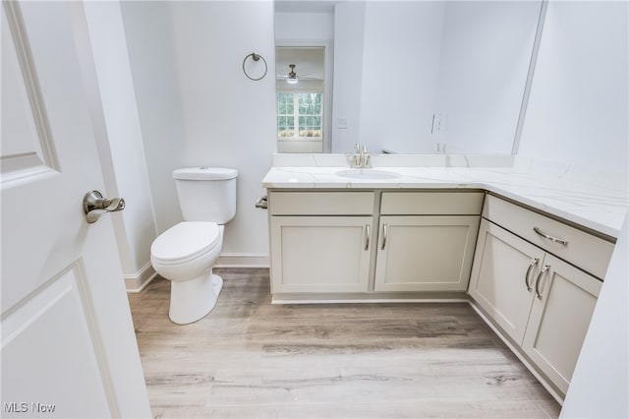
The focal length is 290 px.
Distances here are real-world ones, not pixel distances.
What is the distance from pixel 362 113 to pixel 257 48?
80 centimetres

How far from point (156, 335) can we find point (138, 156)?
117 cm

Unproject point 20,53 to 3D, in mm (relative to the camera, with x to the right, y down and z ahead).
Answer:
(-443, -235, 437)

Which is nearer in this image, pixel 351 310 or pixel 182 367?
pixel 182 367

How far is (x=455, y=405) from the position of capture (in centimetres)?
124

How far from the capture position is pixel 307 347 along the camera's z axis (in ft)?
5.05

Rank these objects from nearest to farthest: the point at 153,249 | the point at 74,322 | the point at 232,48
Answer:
the point at 74,322 → the point at 153,249 → the point at 232,48

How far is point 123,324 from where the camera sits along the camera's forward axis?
707mm

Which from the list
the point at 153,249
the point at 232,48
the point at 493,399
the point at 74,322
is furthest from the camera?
the point at 232,48

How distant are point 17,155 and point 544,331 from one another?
1771mm

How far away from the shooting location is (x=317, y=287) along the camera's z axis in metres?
1.81

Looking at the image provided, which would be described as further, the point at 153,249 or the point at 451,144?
the point at 451,144

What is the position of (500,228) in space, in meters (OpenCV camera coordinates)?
(0.97, 0.10, 1.52)

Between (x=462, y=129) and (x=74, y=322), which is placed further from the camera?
(x=462, y=129)

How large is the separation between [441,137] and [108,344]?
2128 millimetres

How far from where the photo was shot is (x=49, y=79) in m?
0.49

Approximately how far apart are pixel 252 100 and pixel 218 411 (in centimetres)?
175

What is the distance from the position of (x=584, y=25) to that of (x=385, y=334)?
196cm

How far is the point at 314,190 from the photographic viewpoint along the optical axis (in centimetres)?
161

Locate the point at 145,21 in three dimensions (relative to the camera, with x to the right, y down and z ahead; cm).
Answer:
(-106, -118, 182)

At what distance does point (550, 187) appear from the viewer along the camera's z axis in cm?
149

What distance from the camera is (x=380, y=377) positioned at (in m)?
1.37

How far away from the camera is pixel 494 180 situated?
66.1 inches
